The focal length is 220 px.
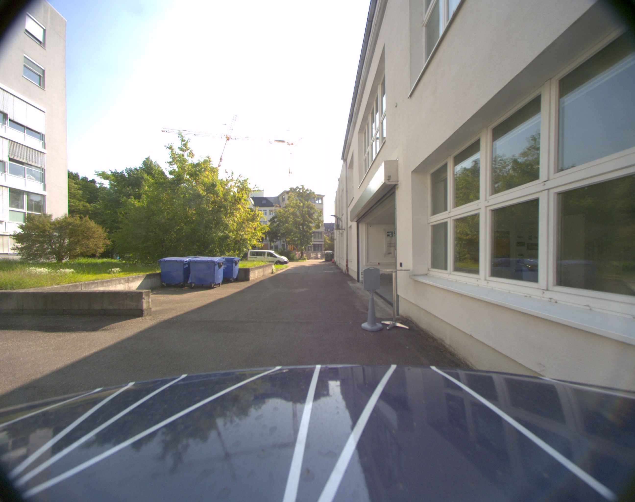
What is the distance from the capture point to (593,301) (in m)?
4.60

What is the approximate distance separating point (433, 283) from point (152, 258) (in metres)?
15.1

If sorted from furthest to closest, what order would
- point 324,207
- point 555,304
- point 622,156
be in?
1. point 324,207
2. point 622,156
3. point 555,304

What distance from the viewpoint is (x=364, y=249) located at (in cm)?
1157

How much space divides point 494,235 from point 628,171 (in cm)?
128

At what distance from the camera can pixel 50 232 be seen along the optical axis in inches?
496

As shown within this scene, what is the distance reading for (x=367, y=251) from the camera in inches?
456

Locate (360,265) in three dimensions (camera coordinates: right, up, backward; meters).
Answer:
(2.17, -0.61, -11.66)

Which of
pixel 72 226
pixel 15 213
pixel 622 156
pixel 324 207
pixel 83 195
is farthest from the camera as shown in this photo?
pixel 324 207

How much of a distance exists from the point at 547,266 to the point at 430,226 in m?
2.44

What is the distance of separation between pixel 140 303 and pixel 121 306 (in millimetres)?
360

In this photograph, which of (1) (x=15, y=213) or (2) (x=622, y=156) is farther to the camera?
(1) (x=15, y=213)

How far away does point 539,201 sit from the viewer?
2.11 meters

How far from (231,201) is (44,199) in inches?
548

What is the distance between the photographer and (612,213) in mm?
5148

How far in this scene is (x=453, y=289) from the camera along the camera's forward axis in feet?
11.6

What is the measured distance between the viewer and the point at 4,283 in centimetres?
574

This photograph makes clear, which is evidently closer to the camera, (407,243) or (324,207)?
(407,243)

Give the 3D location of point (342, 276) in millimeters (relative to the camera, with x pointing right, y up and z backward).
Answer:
(1641, -1608, -15394)

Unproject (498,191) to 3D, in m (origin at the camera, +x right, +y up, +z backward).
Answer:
(2.18, 0.75, -2.71)

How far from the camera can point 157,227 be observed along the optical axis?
42.3ft

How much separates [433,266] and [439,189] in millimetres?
1495

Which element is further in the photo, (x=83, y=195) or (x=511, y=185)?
(x=83, y=195)
